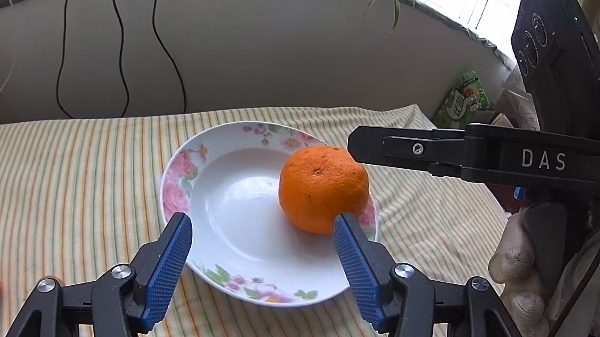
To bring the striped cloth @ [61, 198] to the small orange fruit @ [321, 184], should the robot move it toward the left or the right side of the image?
right

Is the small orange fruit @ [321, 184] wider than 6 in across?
no

